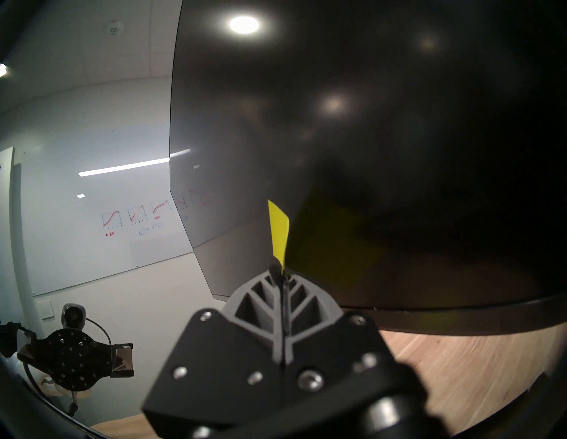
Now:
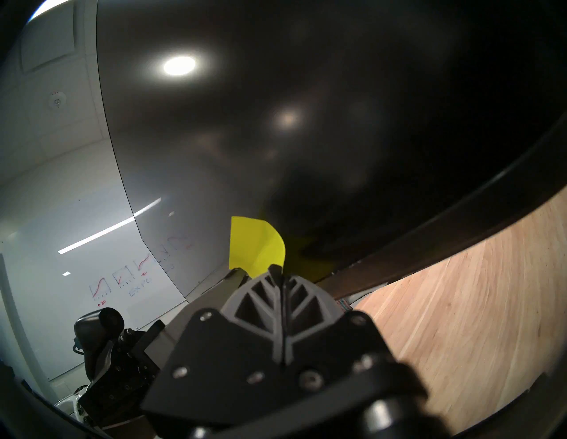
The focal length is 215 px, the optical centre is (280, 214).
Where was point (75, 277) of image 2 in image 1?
[89, 203]
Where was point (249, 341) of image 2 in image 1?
on the gripper
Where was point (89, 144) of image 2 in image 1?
[135, 79]
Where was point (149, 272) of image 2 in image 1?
[162, 217]
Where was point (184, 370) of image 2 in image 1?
on the gripper
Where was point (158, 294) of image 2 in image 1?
[165, 239]
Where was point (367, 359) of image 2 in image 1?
on the gripper
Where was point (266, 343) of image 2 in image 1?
on the gripper
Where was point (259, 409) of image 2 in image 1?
on the gripper
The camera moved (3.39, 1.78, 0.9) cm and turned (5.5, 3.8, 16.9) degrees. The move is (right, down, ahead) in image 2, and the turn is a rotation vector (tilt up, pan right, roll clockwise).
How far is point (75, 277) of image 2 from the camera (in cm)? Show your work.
Same point in image 1: (89, 203)
Lens distortion: too large to triangulate
Depth by eye ≈ 137.3 cm
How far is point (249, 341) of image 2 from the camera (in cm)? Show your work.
Same point in image 1: it moves with the camera, so can't triangulate
Depth by eye ≈ 6.5 cm
